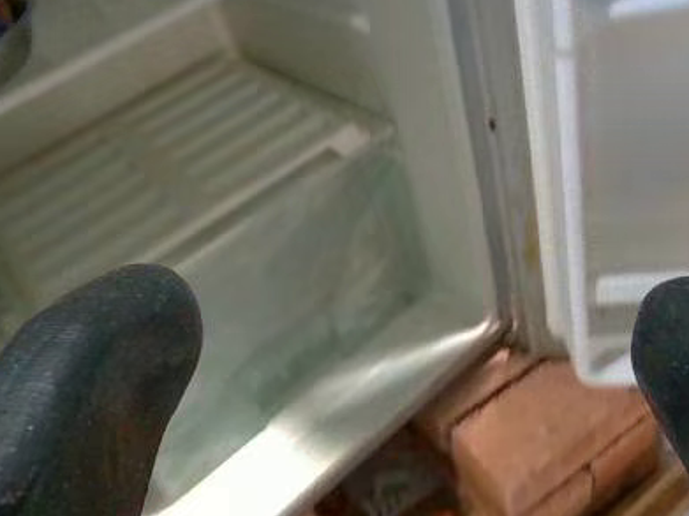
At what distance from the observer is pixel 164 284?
0.093m

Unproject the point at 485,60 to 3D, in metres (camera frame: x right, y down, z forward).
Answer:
(0.103, -0.144, 0.524)

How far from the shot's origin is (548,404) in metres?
0.734

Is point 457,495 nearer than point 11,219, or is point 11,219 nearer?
point 11,219

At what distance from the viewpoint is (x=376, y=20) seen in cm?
58.8

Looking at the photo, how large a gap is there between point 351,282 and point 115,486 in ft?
2.123

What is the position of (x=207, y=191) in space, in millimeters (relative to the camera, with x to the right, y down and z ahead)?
(-116, -56, 612)

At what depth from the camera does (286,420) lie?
73.1cm

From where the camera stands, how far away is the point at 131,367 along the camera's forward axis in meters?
0.080

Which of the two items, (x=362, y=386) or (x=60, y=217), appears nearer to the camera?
(x=60, y=217)

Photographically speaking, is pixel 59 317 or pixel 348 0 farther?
pixel 348 0

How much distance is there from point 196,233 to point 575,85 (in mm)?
318

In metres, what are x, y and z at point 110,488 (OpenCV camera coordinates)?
(-0.024, 0.024, 0.075)

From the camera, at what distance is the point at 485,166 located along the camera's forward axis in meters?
0.604

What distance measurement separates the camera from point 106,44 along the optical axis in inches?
19.04

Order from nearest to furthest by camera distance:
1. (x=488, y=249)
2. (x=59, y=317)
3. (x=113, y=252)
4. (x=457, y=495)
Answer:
(x=59, y=317) < (x=113, y=252) < (x=488, y=249) < (x=457, y=495)

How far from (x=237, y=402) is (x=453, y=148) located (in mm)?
314

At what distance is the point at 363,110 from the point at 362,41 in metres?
0.070

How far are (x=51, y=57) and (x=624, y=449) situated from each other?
0.658 meters

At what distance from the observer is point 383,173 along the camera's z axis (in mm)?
678

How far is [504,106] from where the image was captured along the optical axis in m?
0.539

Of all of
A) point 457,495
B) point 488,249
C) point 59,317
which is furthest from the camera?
point 457,495
